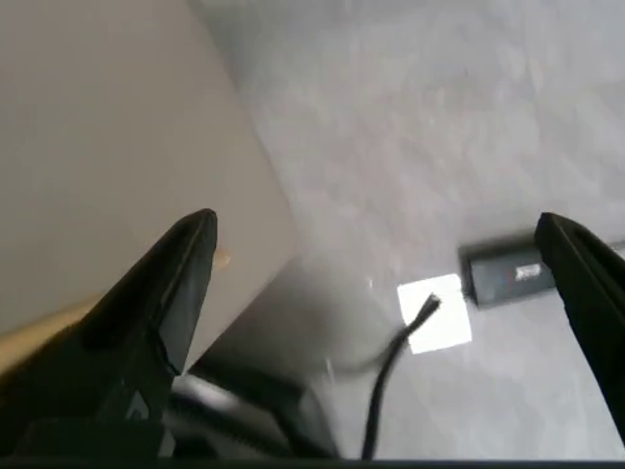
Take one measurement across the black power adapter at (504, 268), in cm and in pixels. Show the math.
Real size ≈ 11.7 cm
Edges: (498, 240), (512, 302)
Size in pixels = sqrt((512 - 498)^2 + (302 - 240)^2) = 64 px
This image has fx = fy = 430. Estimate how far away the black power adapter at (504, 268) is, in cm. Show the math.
Depth = focal length * real size / size in pixels = 430 * 11.7 / 64 = 78.6 cm
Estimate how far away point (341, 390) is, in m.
0.845
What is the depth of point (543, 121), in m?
0.793
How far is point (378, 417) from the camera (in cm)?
85.6
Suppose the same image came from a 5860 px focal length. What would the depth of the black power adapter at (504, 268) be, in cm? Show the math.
Depth = focal length * real size / size in pixels = 5860 * 11.7 / 64 = 1071.3 cm
